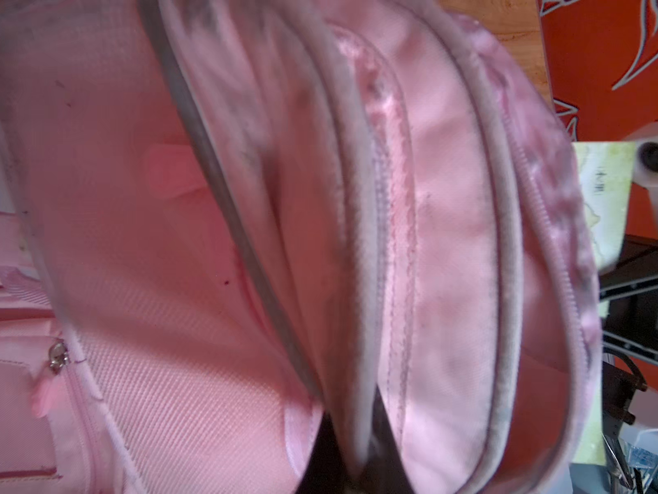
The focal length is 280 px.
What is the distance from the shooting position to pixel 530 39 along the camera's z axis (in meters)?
0.48

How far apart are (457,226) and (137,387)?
135 mm

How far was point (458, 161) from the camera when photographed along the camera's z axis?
71 millimetres

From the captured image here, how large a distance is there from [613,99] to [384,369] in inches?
28.37

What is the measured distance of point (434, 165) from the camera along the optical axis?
0.234 ft

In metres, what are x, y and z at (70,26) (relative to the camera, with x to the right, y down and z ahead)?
(-0.088, -0.071, 0.101)

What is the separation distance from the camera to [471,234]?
75mm

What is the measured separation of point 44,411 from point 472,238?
0.791 feet

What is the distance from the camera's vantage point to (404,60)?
6.6 centimetres

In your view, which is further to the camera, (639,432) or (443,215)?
(639,432)

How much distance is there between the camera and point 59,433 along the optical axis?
177 mm

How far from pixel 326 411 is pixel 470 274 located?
0.175 feet

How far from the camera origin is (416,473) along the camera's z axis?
0.379 feet

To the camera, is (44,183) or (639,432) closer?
(44,183)

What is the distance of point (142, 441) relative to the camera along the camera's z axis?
12.2 cm

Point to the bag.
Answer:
(166,256)

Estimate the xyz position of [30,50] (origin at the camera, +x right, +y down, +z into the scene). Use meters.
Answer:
(-0.105, -0.065, 0.106)

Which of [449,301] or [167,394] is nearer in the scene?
[449,301]
